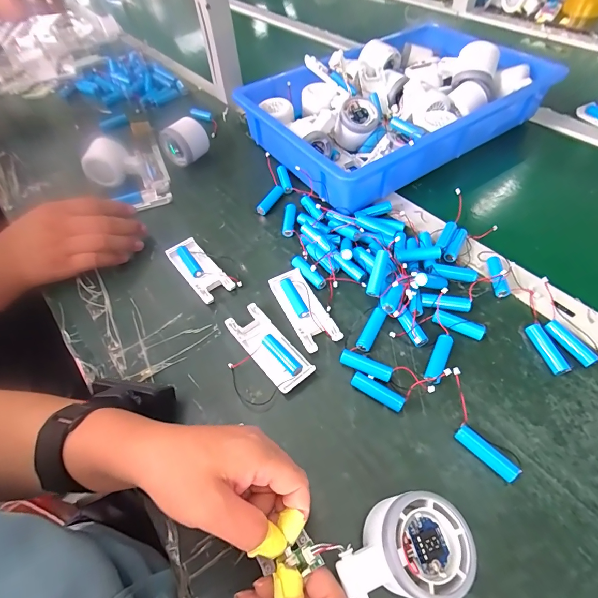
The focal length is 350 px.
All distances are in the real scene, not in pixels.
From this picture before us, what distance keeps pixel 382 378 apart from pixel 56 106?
882 mm

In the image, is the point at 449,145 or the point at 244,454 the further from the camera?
the point at 449,145

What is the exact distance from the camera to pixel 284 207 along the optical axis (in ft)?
1.58

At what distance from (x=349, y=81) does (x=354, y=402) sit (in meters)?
0.48

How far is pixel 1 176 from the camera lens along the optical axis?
57.3cm

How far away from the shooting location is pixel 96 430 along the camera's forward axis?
0.25 metres

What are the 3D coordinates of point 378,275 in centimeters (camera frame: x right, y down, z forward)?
(8.6, -2.5, 38.1)

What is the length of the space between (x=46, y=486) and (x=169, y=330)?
0.570ft

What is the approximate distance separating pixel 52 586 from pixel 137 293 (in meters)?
0.28

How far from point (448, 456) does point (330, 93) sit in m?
0.51

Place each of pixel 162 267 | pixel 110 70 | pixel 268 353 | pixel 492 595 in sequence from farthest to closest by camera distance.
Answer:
pixel 110 70, pixel 162 267, pixel 268 353, pixel 492 595

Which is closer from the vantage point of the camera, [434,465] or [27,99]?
[434,465]

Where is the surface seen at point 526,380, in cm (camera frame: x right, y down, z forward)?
(21.6, 7.7, 33.6)

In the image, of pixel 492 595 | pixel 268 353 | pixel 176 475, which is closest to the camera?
pixel 176 475

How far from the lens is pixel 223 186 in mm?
534

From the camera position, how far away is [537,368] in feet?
1.12

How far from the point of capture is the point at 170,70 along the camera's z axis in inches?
29.48

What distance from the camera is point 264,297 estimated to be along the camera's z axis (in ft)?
1.34

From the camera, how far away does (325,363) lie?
35.5 cm

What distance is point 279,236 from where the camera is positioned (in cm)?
46.7

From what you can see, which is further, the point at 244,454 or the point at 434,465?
the point at 434,465

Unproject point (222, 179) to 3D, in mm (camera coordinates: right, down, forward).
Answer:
(-118, -183, 542)

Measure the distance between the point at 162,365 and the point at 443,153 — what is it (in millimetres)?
448
